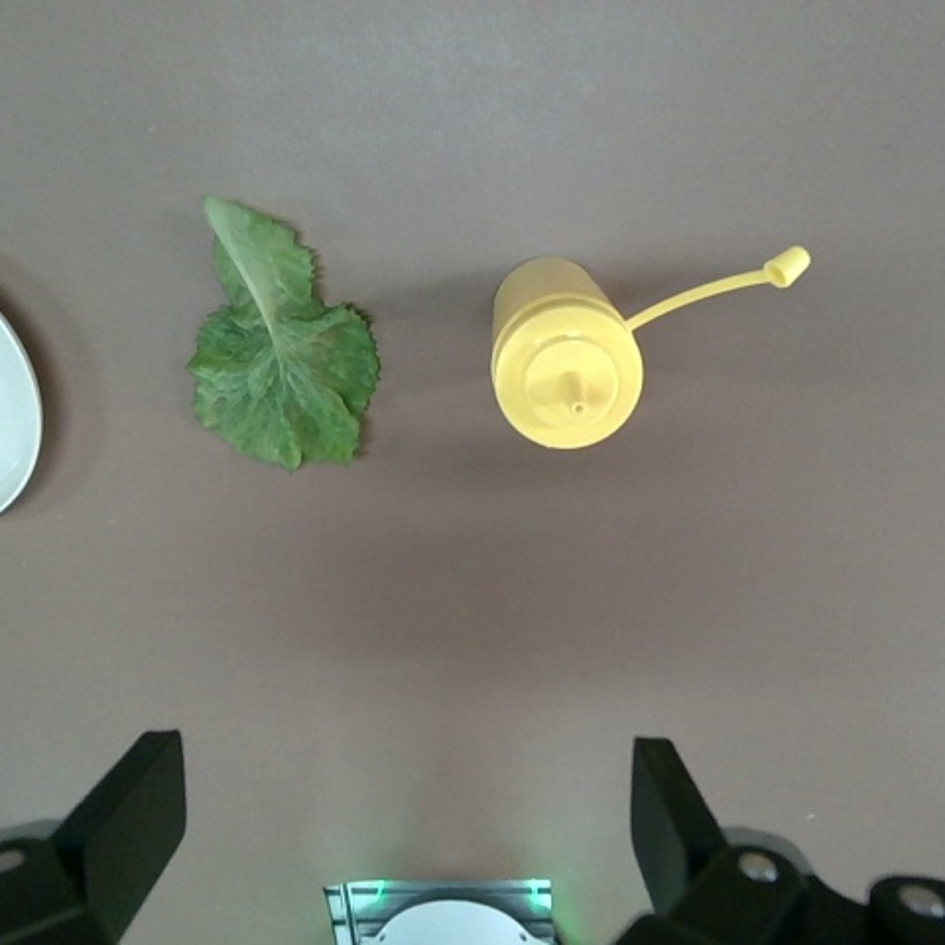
(1) quick check: the leaf near (284,365) left or right of the tool tip
Use a full sentence.
Solution: In this image, the leaf near (284,365) sits on the gripper's left.
(2) In the approach direction, what's the distance between the fingertips and the leaf near (284,365)? (in mm) Use a full sentence.
Solution: The along-axis distance from the fingertips to the leaf near (284,365) works out to 316 millimetres.
(3) Up or down, in the image from the gripper's camera, to point the fingers at the leaf near (284,365)? Use a full sentence.
Solution: In the camera picture, the jaws need to travel toward the leaf near (284,365) by going up.
